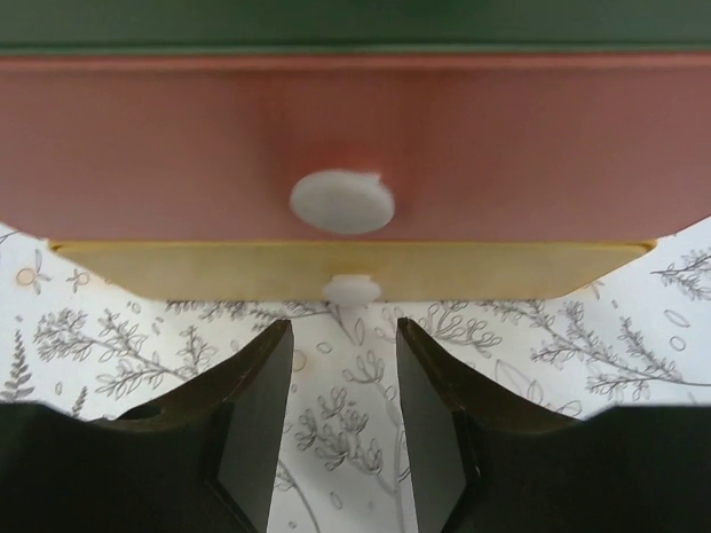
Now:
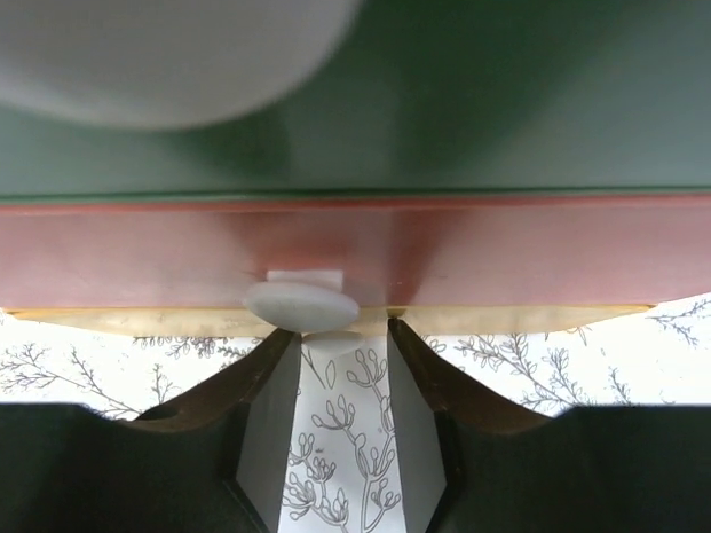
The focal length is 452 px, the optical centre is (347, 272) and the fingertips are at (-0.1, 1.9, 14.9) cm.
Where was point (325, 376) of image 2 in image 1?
[354, 333]
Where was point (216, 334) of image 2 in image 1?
[248, 297]
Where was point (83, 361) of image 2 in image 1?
[119, 326]
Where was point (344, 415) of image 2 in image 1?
[374, 369]
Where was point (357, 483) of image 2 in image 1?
[389, 433]
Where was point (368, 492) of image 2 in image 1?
[400, 441]
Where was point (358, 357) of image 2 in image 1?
[385, 315]
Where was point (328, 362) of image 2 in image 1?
[356, 320]
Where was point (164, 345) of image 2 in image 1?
[197, 309]
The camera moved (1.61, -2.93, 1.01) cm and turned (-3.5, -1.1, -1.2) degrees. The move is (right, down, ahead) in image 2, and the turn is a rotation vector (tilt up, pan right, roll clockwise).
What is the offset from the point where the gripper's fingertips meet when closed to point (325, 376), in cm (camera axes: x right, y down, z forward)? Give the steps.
Same point in image 1: (354, 333)
Lens distortion: small
Corrected for the turn = (354, 333) rotated by (3.5, 1.1, 1.2) degrees = (362, 305)
Disparity in y = 305 − 376 = -71 px
Pixels from centre = 305 − 272 = 33 px
Depth = (focal length × move down − pixels from centre × move ahead) ÷ disparity = (452 × (-2.93) − 33 × 1.01) ÷ (-71) = (-1324.36 − 33.33) ÷ (-71) = -1357.69 ÷ (-71) = 19.1 cm
Right of the camera = (x − centre x) × depth ÷ focal length = (325 − 347) × 19.1 ÷ 452 = -0.9 cm
Down from the camera = (y − centre y) × depth ÷ focal length = (376 − 272) × 19.1 ÷ 452 = 4.4 cm
From the fingertips = (right, down, depth) − fingertips = (-0.9, 4.4, 19.1) − (-0.1, 1.9, 14.9) = (-0.8, 2.5, 4.2) cm
Between the fingers? no
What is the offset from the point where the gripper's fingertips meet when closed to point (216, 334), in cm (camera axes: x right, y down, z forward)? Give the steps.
Same point in image 1: (248, 297)
Lens distortion: small
Corrected for the turn = (248, 297) rotated by (3.5, 1.1, 1.2) degrees = (257, 267)
Disparity in y = 267 − 334 = -67 px
Pixels from centre = 267 − 272 = -5 px
Depth = (focal length × move down − pixels from centre × move ahead) ÷ disparity = (452 × (-2.93) − (-5) × 1.01) ÷ (-67) = (-1324.36 − (-5.05)) ÷ (-67) = -1319.31 ÷ (-67) = 19.7 cm
Right of the camera = (x − centre x) × depth ÷ focal length = (216 − 347) × 19.7 ÷ 452 = -5.7 cm
Down from the camera = (y − centre y) × depth ÷ focal length = (334 − 272) × 19.7 ÷ 452 = 2.7 cm
From the fingertips = (right, down, depth) − fingertips = (-5.7, 2.7, 19.7) − (-0.1, 1.9, 14.9) = (-5.6, 0.8, 4.8) cm
Between the fingers? no
